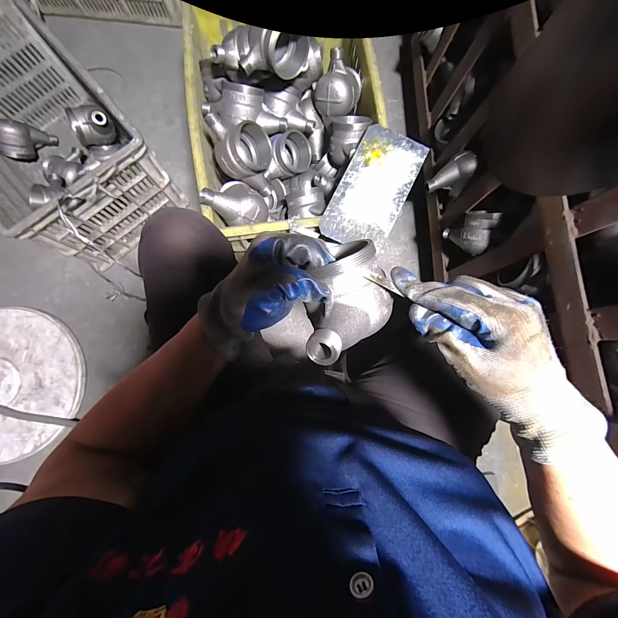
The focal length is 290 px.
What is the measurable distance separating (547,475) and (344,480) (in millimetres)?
167

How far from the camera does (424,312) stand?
0.774 feet

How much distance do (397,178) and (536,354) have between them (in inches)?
16.84

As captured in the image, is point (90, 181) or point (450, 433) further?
point (90, 181)

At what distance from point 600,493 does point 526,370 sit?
0.411ft

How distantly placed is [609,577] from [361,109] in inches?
30.39

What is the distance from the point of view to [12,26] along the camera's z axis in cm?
62.6

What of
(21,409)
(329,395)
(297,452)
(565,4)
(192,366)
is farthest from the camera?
(21,409)

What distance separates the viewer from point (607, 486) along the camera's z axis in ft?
0.709

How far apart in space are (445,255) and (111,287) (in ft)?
2.875

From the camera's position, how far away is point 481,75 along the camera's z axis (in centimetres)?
58.3

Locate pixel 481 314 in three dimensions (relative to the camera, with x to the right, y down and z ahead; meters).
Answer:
(0.119, 0.004, 0.199)

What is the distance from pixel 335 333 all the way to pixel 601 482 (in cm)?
22.8

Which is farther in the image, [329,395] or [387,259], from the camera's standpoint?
[387,259]

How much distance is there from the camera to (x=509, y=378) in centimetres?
19.3

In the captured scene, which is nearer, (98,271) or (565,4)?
(565,4)

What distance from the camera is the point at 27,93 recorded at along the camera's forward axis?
0.726m

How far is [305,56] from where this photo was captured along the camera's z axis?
0.495 metres

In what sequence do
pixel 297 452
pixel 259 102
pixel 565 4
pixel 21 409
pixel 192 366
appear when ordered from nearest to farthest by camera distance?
pixel 297 452, pixel 192 366, pixel 565 4, pixel 259 102, pixel 21 409

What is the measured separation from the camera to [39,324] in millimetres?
742

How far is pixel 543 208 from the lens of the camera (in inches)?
15.68

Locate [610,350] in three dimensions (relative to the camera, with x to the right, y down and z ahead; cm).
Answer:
(35.3, 4.9, 33.6)

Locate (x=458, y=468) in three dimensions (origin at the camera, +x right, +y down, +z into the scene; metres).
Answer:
(0.111, 0.119, 0.213)
